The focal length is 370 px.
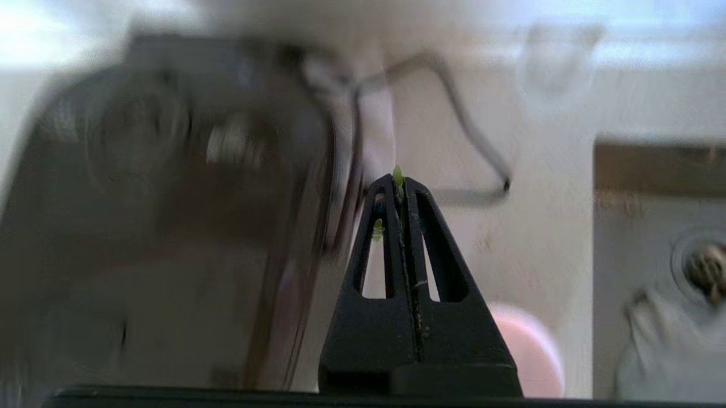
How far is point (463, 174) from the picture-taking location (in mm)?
435

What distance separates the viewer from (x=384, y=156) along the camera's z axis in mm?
436
